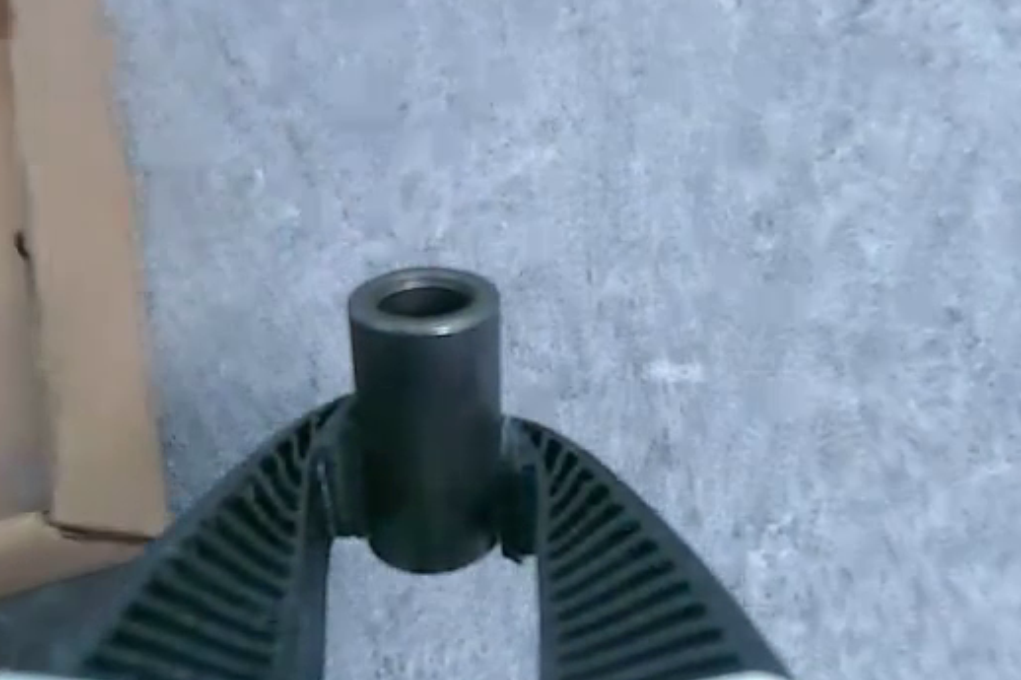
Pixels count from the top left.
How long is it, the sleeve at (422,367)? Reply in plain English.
About 4.0cm.
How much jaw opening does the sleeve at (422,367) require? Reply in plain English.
Around 1.9cm, I'd say.
